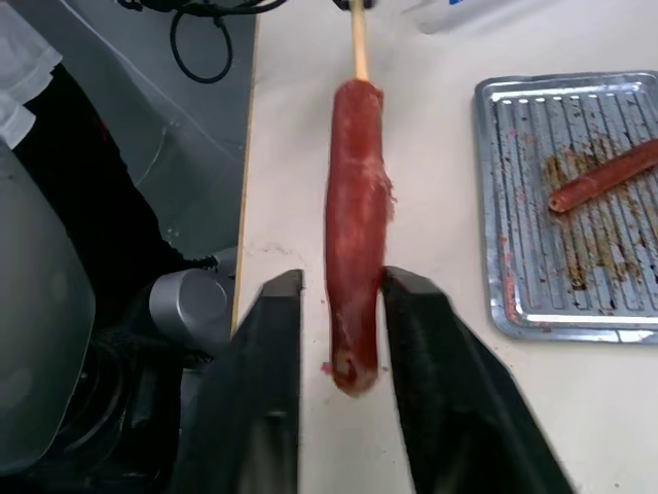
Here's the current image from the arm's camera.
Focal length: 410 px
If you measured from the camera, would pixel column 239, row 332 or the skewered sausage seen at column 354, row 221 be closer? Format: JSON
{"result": "pixel column 239, row 332"}
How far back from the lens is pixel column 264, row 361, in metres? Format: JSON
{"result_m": 0.065}
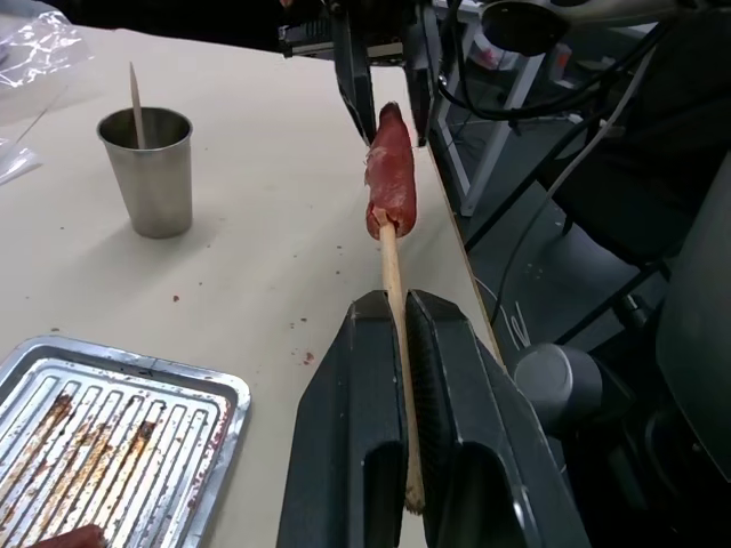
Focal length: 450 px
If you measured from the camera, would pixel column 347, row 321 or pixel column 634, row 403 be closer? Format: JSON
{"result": "pixel column 347, row 321"}
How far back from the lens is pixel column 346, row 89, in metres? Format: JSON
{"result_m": 0.207}
